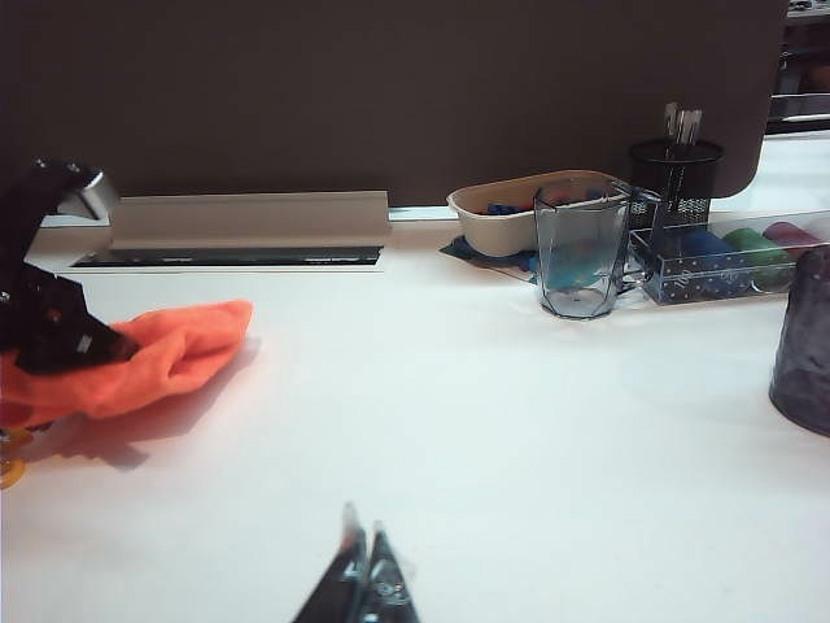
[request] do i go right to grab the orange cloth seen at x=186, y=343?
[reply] No
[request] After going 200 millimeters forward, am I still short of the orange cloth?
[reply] Yes
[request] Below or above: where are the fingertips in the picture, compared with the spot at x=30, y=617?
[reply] Above
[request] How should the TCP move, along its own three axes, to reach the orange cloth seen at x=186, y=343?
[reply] Left by 163 millimeters, down by 156 millimeters, forward by 277 millimeters
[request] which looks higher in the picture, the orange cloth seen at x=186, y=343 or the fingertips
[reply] The orange cloth seen at x=186, y=343
